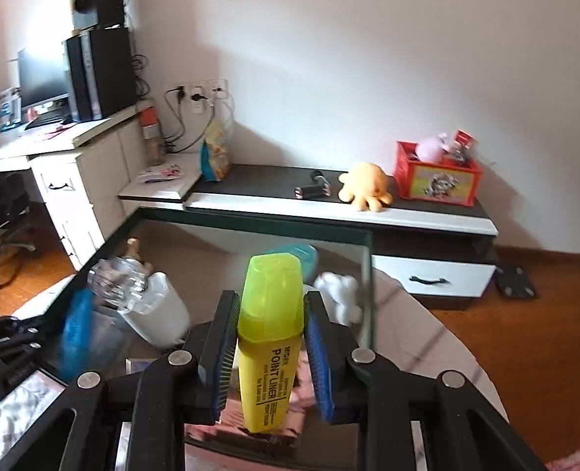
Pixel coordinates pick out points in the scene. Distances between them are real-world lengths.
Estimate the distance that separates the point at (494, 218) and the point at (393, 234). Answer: 70.1 centimeters
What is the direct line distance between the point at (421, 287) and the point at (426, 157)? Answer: 49.1 centimeters
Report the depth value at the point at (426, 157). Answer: 102.2 centimeters
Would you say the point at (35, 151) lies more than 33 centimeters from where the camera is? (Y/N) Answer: Y
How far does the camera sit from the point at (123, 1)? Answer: 83.1 centimeters
